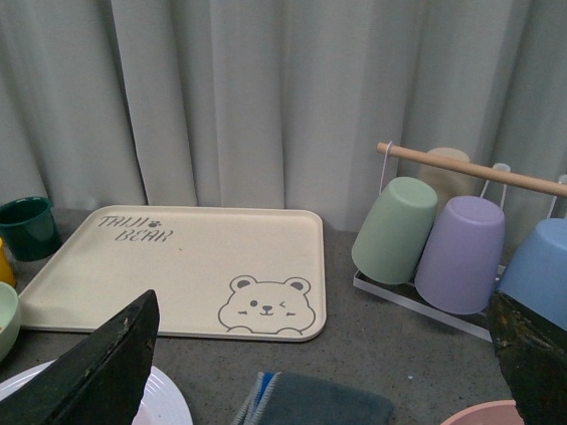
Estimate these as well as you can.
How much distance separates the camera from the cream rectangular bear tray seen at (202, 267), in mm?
550 mm.
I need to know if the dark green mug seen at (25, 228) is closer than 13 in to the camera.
Nope
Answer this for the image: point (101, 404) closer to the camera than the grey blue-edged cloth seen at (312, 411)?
Yep
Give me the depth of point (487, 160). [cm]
The camera is 59.4 cm from point (487, 160).
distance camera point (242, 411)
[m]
Depth: 0.366 m.
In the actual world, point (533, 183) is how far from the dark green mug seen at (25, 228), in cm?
63.0 cm or so.
